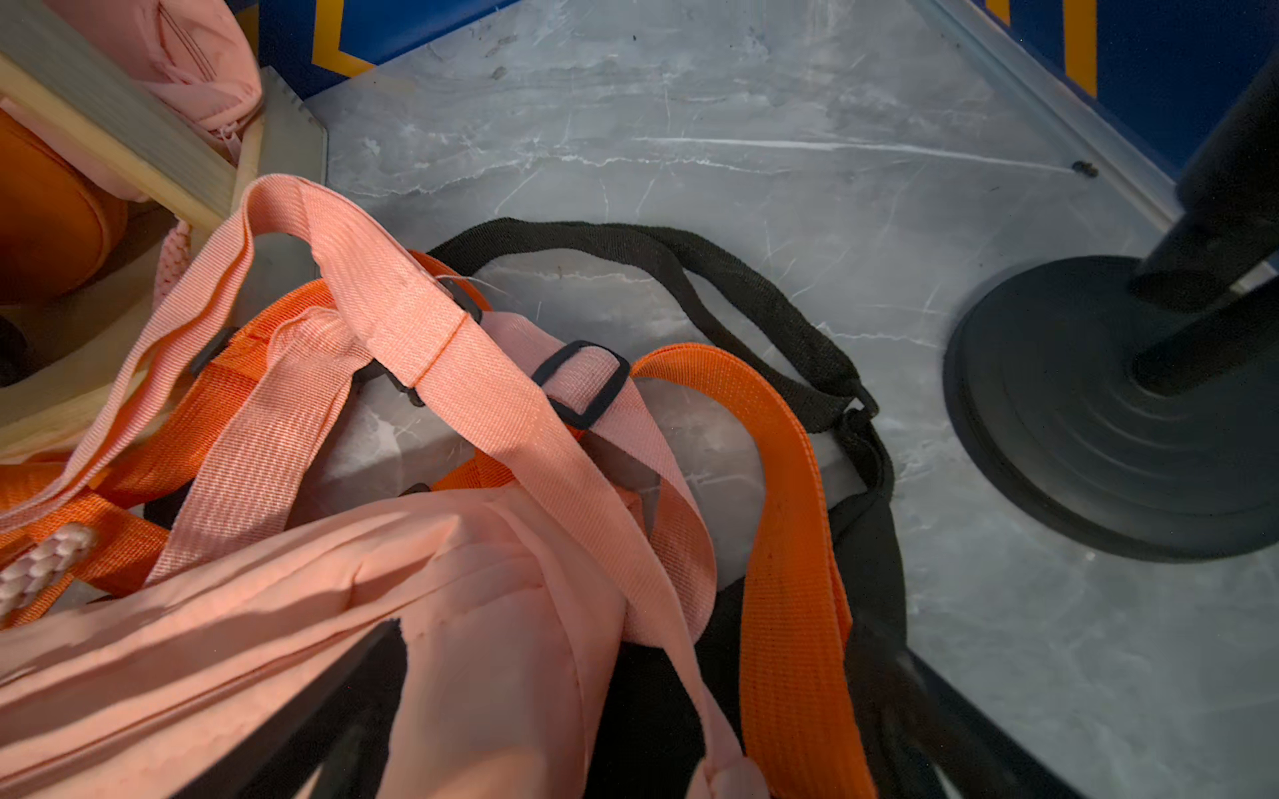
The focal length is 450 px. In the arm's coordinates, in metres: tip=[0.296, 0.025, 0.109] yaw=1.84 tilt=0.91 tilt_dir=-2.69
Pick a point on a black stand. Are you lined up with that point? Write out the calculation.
Black stand: pixel (1112, 389)
Going straight down, the gripper lands at: (657, 635)
Error right in the image ≈ 0.163 m
Error up in the image ≈ 0.076 m
Image right, in the arm's axes = (cos(yaw), sin(yaw)) = (cos(1.84), sin(1.84)) = (-0.266, 0.964)
Image up, in the arm's axes = (-sin(yaw), cos(yaw)) = (-0.964, -0.266)
Move = error right × image right + error up × image up = 0.163 × (-0.266, 0.964) + 0.076 × (-0.964, -0.266) = (-0.117, 0.137) m
Target = tip + move = (0.296, 0.025) + (-0.117, 0.137) = (0.179, 0.162) m
Distance to move = √((-0.117)² + 0.137²) = 0.180 m
Lined up (within 0.02 m)? 0.180 ≥ 0.02, so no
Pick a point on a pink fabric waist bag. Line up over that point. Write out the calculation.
Pink fabric waist bag: pixel (517, 575)
Going straight down, the gripper lands at: (657, 635)
Error right in the image ≈ -0.037 m
Error up in the image ≈ 0.014 m
Image right, in the arm's axes = (cos(yaw), sin(yaw)) = (cos(1.84), sin(1.84)) = (-0.266, 0.964)
Image up, in the arm's axes = (-sin(yaw), cos(yaw)) = (-0.964, -0.266)
Move = error right × image right + error up × image up = -0.037 × (-0.266, 0.964) + 0.014 × (-0.964, -0.266) = (-0.004, -0.039) m
Target = tip + move = (0.296, 0.025) + (-0.004, -0.039) = (0.292, -0.014) m
Distance to move = √((-0.004)² + (-0.039)²) = 0.039 m
Lined up before the move (within 0.02 m)? 0.039 ≥ 0.02, so no
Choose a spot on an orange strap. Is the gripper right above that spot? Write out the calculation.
Orange strap: pixel (801, 736)
Going straight down, the gripper lands at: (657, 635)
Error right in the image ≈ 0.038 m
Error up in the image ≈ -0.024 m
Image right, in the arm's axes = (cos(yaw), sin(yaw)) = (cos(1.84), sin(1.84)) = (-0.266, 0.964)
Image up, in the arm's axes = (-sin(yaw), cos(yaw)) = (-0.964, -0.266)
Move = error right × image right + error up × image up = 0.038 × (-0.266, 0.964) + (-0.024) × (-0.964, -0.266) = (0.013, 0.043) m
Target = tip + move = (0.296, 0.025) + (0.013, 0.043) = (0.309, 0.068) m
Distance to move = √(0.013² + 0.043²) = 0.045 m
Lined up (within 0.02 m)? 0.045 ≥ 0.02, so no
